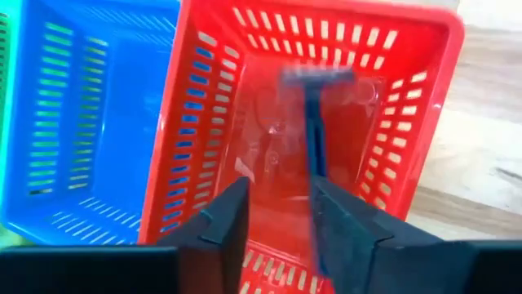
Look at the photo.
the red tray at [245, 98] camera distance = 17.2 centimeters
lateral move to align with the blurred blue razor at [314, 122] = 2.1 centimeters right
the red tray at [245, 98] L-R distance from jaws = 2.0 centimeters left
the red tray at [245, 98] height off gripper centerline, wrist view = 2.5 centimeters up
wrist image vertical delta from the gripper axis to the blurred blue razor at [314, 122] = 1.5 centimeters up
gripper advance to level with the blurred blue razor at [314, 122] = 5.3 centimeters
